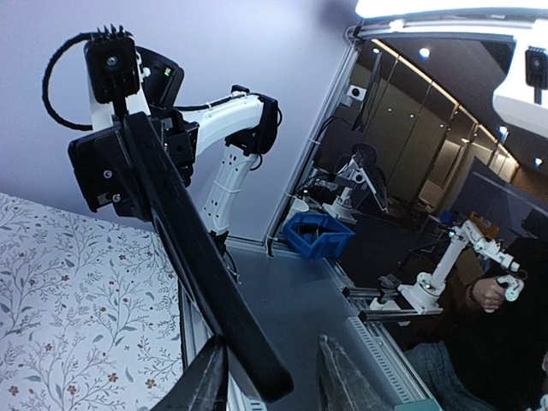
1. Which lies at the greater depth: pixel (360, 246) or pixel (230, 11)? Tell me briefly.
pixel (360, 246)
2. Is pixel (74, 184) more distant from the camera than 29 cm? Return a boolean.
true
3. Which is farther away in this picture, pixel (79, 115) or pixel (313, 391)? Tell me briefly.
Farther: pixel (79, 115)
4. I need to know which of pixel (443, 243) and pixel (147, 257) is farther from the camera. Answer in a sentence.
Pixel (443, 243), it's more distant.
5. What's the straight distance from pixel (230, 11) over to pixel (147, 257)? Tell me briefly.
Best guess: 66.2 cm.
